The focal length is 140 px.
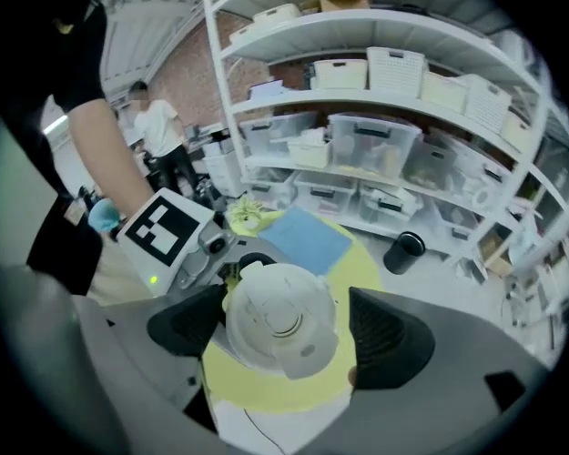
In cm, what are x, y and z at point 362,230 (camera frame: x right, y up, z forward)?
(68.5, -3.1, 111.1)

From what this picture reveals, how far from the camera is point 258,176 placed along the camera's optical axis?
1266 mm

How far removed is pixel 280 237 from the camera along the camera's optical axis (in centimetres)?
36.6

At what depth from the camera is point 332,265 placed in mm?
298

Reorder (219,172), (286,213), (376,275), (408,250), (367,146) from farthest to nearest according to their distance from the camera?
(219,172), (408,250), (367,146), (286,213), (376,275)

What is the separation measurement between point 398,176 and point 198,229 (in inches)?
33.83

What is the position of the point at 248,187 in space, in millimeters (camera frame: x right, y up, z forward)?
(-323, 350, 1168)

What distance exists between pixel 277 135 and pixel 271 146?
0.13 metres

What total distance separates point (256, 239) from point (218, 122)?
165.5 centimetres

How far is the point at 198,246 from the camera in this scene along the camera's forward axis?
0.13 metres

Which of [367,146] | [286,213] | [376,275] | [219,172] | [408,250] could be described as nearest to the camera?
[376,275]

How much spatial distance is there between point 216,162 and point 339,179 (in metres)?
1.37

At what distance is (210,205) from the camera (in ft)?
4.74

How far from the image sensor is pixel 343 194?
2.849 ft

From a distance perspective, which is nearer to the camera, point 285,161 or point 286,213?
point 286,213

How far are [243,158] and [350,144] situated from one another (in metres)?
0.87

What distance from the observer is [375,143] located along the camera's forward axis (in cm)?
52.5

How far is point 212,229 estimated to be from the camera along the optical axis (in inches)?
5.43

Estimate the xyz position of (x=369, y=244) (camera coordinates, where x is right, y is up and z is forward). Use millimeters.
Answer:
(698, -143, 1032)

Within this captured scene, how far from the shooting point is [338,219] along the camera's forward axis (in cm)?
106.0

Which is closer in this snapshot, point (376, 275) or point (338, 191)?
point (376, 275)

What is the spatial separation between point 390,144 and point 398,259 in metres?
0.73

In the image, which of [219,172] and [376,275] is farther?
[219,172]
